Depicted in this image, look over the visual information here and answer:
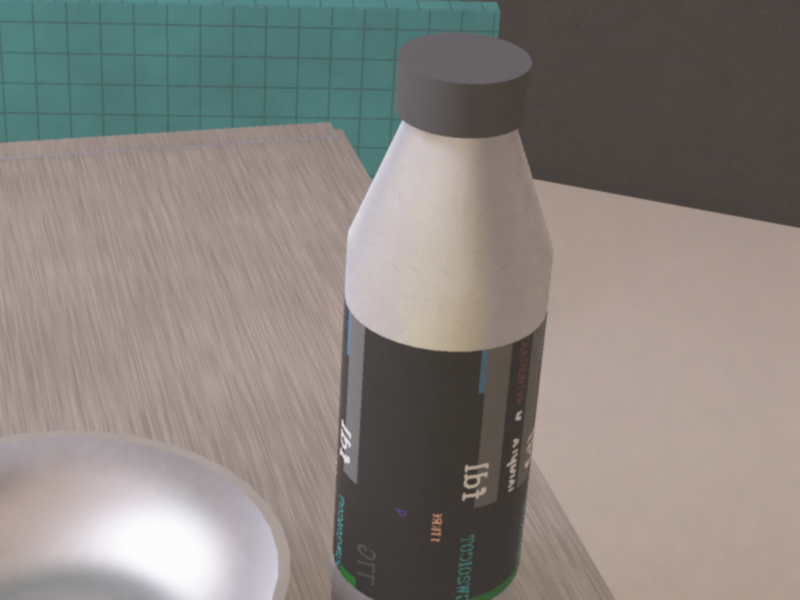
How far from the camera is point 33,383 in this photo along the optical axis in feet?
1.819

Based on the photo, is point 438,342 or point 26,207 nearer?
point 438,342

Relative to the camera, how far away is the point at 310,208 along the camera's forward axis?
66.9cm

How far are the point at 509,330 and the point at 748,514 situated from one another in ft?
8.096

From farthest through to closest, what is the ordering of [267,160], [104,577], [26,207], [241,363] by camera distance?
[267,160] > [26,207] > [241,363] > [104,577]

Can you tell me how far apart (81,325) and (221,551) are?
148 millimetres

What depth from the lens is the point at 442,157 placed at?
1.301ft

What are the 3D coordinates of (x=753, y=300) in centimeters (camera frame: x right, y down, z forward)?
(67.5, 0.1, 340.0)

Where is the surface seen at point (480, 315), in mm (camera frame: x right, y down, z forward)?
(18, 4, 405)

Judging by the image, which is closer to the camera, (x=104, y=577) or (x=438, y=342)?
(x=438, y=342)

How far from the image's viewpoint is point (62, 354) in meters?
0.570

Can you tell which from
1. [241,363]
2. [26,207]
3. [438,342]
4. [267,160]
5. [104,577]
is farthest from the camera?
[267,160]

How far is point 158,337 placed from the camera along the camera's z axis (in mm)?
582

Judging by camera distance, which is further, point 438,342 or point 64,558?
point 64,558

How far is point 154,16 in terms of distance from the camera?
4.159ft

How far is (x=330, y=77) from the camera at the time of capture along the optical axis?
1.303 metres

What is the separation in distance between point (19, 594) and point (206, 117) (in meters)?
0.876

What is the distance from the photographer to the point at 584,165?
12.327 ft

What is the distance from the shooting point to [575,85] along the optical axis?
3.679m

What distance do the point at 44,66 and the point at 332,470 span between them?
2.696 ft

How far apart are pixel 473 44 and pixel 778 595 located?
2341 millimetres

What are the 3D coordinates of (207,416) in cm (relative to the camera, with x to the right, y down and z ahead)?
(-5.9, 3.6, 54.4)

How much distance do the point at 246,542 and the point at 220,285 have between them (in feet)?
0.566
